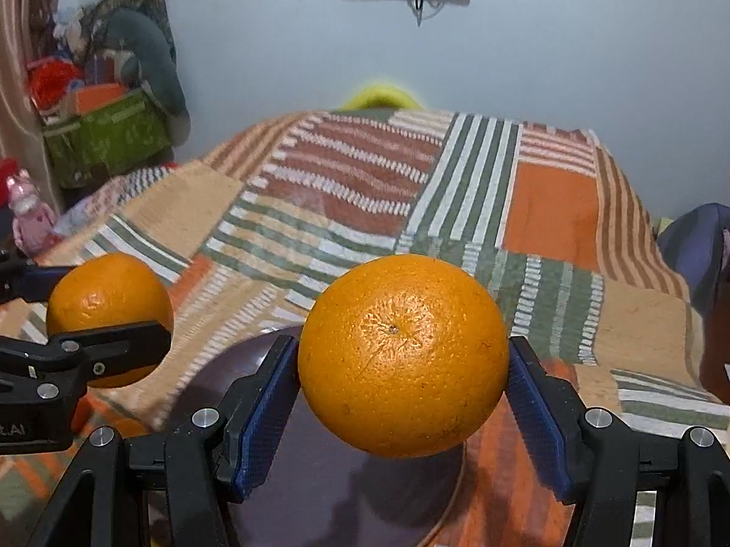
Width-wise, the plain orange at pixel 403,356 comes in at 6.0 cm.
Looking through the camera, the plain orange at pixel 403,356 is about 9.2 cm away.
